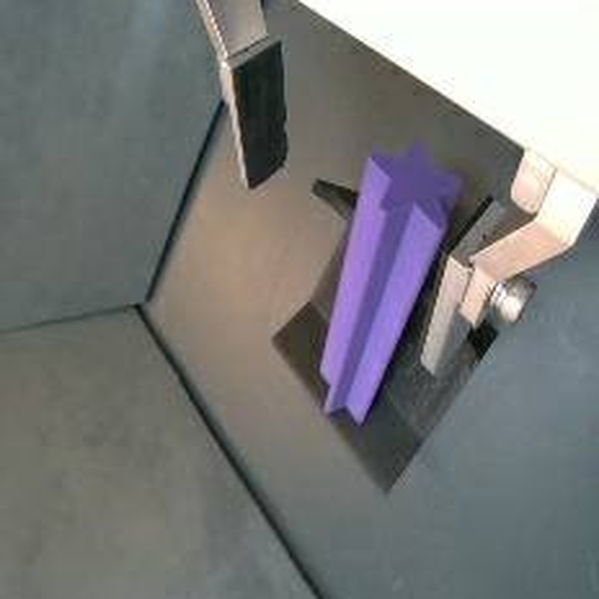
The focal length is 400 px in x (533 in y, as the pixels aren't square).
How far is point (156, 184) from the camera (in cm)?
37.8
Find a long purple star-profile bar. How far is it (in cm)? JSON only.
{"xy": [404, 207], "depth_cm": 16.7}
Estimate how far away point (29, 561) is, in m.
0.348
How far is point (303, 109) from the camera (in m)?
0.322
